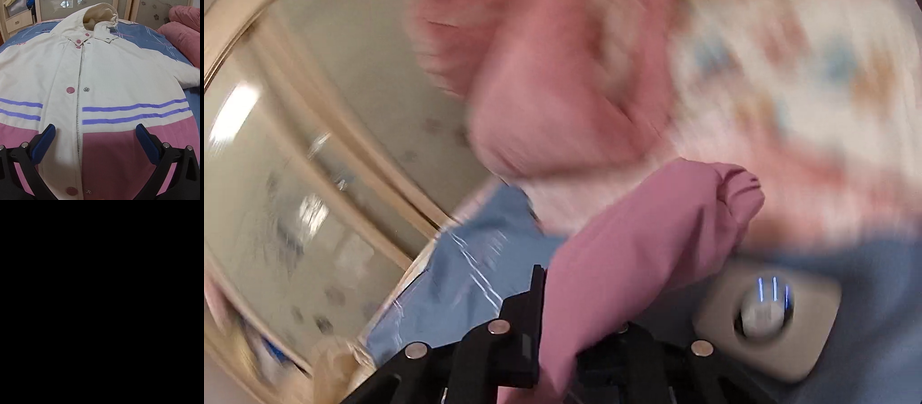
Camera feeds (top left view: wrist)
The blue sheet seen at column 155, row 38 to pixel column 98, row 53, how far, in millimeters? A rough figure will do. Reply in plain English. The Euclidean distance from the blue sheet seen at column 155, row 38 to pixel column 98, row 53 measures 580 mm.
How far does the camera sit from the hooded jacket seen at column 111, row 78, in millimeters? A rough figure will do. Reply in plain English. The camera's distance to the hooded jacket seen at column 111, row 78 comes out to 190 mm.
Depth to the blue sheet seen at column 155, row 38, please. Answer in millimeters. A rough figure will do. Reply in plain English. The blue sheet seen at column 155, row 38 appears at a camera distance of 512 mm.
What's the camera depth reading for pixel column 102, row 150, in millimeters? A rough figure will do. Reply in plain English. In this image, the depth of pixel column 102, row 150 is roughly 117 mm.
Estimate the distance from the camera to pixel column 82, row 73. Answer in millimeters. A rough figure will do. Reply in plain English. The distance between the lens and pixel column 82, row 73 is 195 mm.
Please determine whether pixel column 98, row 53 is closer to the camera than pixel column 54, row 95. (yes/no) No.
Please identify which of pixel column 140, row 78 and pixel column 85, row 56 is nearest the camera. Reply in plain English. Pixel column 140, row 78 and pixel column 85, row 56 differ in depth, and the closer of them is pixel column 140, row 78.
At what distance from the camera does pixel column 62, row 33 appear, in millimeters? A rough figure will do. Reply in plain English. In this image, the depth of pixel column 62, row 33 is roughly 260 mm.
